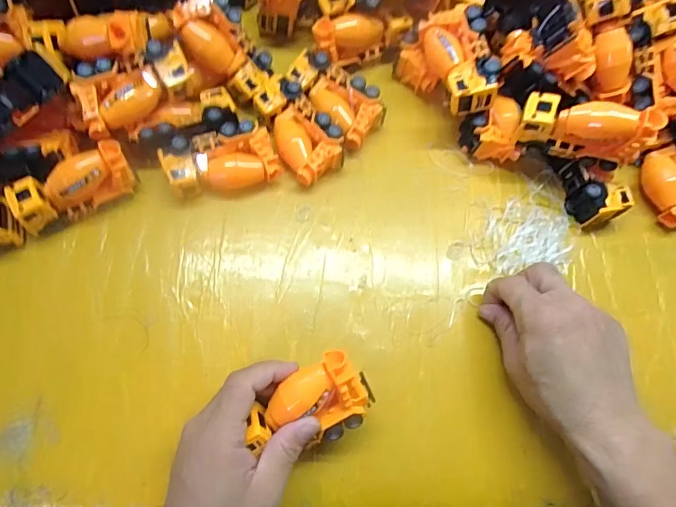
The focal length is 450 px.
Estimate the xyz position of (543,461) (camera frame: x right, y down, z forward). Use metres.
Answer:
(0.162, 0.165, 0.368)

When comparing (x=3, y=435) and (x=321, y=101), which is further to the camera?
(x=321, y=101)

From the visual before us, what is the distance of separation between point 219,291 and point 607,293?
353 millimetres

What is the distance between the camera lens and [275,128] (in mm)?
439

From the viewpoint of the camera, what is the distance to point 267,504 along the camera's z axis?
289mm

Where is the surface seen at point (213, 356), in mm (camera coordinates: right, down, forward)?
(-107, 88, 376)

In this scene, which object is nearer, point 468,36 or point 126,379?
point 126,379

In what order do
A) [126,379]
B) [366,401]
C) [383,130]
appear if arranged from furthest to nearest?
[383,130] → [126,379] → [366,401]

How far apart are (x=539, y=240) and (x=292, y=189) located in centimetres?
23.6

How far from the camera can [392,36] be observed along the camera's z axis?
47.7 cm

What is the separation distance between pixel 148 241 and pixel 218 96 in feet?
0.504

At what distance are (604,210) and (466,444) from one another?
0.242 metres

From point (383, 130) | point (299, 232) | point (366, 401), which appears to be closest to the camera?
point (366, 401)

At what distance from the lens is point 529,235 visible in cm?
43.5

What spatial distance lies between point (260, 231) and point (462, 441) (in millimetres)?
251

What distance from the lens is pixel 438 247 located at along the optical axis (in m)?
0.433

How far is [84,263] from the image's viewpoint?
397 millimetres

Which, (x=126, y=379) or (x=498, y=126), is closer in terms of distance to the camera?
(x=126, y=379)

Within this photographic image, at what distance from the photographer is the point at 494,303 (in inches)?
15.67

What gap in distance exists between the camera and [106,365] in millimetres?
361

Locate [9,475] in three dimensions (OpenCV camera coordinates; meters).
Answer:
(-0.254, 0.171, 0.330)

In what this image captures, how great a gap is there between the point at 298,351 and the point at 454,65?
0.992 ft

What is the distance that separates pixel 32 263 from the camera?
395 millimetres
